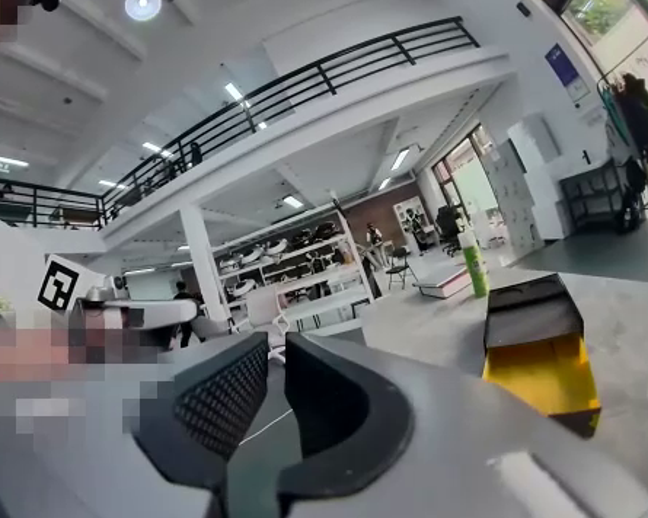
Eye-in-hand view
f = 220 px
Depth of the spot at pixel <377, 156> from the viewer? 449.4 cm
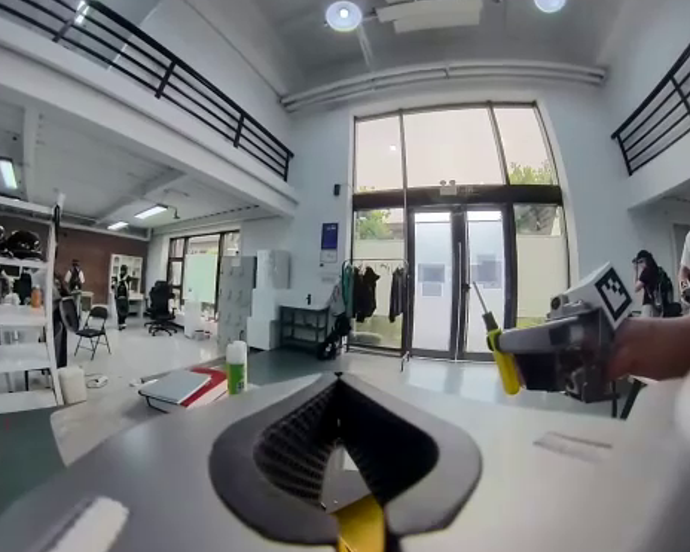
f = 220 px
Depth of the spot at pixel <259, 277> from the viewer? 351.2 cm
